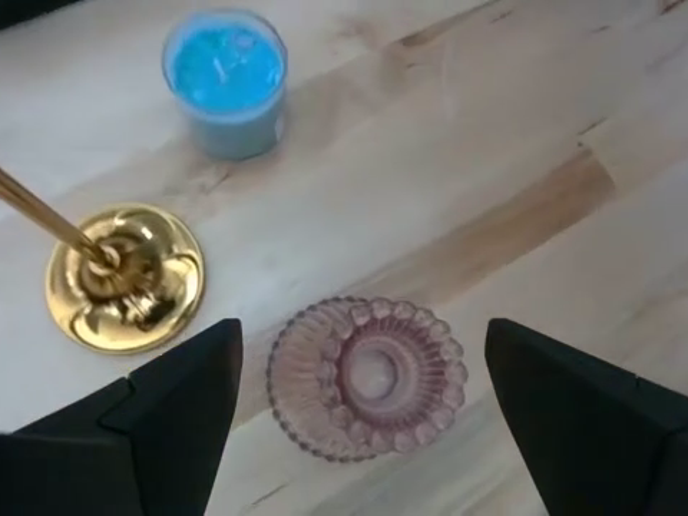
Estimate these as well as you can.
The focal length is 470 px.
how far away is the spot at pixel x=638, y=384 from the gold holder at x=125, y=277 -> 17.6cm
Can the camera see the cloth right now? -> No
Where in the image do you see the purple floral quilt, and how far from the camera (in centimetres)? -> I can't answer that: there isn't a purple floral quilt in the photo.
